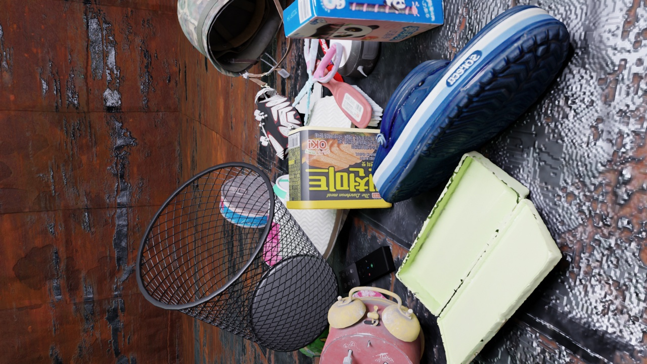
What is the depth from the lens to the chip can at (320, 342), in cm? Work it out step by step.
Opposite edges: (303, 353), (375, 291)
Actual size parallel to the image plane ~ 14.3 cm
Apparent size = sqrt((375 - 303)**2 + (353 - 291)**2) = 95 px
Focal length ~ 460 px
Distance from the camera = focal length * actual size / apparent size = 460 * 14.3 / 95 = 69.2 cm
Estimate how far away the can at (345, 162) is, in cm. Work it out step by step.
Opposite edges: (286, 204), (391, 204)
Actual size parallel to the image plane ~ 13.7 cm
Apparent size = 391 - 286 = 105 px
Distance from the camera = focal length * actual size / apparent size = 460 * 13.7 / 105 = 60.0 cm
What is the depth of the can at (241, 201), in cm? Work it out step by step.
Opposite edges: (244, 175), (244, 227)
Actual size parallel to the image plane ~ 11.2 cm
Apparent size = 227 - 175 = 52 px
Distance from the camera = focal length * actual size / apparent size = 460 * 11.2 / 52 = 99.1 cm
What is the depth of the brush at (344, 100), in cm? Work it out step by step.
Opposite edges: (331, 80), (377, 126)
Actual size parallel to the image plane ~ 9.4 cm
Apparent size = sqrt((377 - 331)**2 + (126 - 80)**2) = 65 px
Distance from the camera = focal length * actual size / apparent size = 460 * 9.4 / 65 = 66.5 cm
